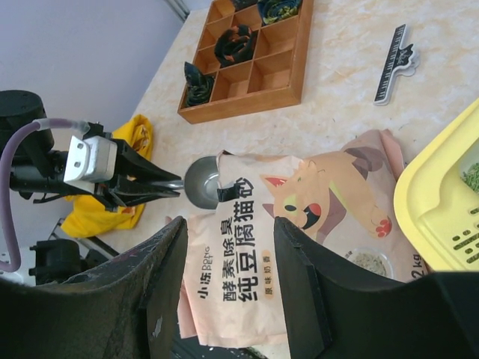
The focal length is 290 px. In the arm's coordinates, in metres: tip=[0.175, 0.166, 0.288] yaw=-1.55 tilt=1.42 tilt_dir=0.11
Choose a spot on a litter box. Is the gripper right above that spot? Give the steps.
Litter box: at (436, 207)
Going straight down, the gripper lands at: (350, 296)
Gap right in the picture ≈ 0.107 m
Gap up in the picture ≈ 0.054 m
Picture right, in the arm's axes = (cos(yaw), sin(yaw)) = (cos(-1.55), sin(-1.55)) = (0.021, -1.000)
Picture up, in the arm's axes = (-sin(yaw), cos(yaw)) = (1.000, 0.021)
Move = gap right × picture right + gap up × picture up = 0.107 × (0.021, -1.000) + 0.054 × (1.000, 0.021) = (0.056, -0.106) m
Target = tip + move = (0.175, 0.166) + (0.056, -0.106) = (0.231, 0.060) m
Distance to move = √(0.056² + (-0.106)²) = 0.120 m
Lined up (within 0.02 m)? 0.120 ≥ 0.02, so no
